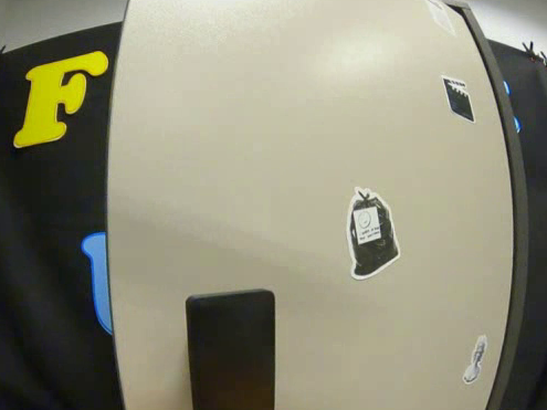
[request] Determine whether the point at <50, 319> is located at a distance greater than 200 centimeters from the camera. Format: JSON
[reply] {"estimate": false}
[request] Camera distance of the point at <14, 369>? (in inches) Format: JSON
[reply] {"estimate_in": 25.4}
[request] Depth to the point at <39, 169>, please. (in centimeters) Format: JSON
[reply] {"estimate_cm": 75.3}
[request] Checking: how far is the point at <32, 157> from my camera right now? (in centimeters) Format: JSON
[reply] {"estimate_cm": 75.8}
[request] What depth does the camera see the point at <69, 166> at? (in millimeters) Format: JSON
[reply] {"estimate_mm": 754}
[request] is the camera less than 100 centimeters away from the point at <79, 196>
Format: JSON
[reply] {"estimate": true}
